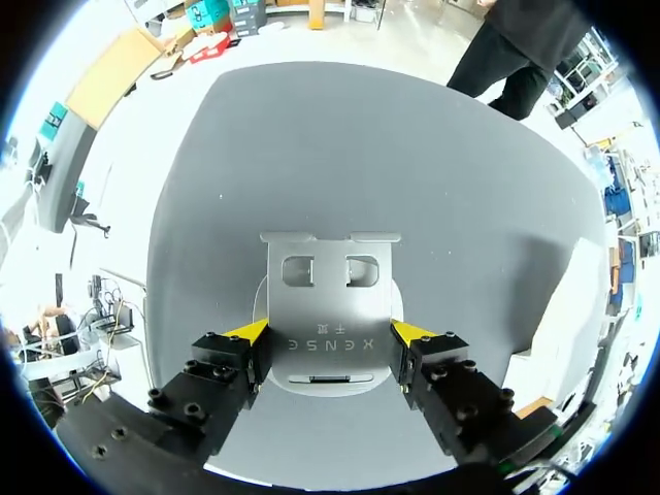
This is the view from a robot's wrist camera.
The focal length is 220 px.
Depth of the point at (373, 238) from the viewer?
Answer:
About 101 millimetres from the camera.
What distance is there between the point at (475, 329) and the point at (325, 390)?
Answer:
Estimated: 223 millimetres.
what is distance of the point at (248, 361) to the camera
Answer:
Maybe 71 millimetres.
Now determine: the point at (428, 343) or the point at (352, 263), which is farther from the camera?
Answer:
the point at (352, 263)
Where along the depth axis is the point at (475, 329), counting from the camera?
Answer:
The depth is 216 millimetres.
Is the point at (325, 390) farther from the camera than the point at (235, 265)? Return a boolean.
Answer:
False
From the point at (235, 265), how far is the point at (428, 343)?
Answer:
I'd say 203 millimetres.
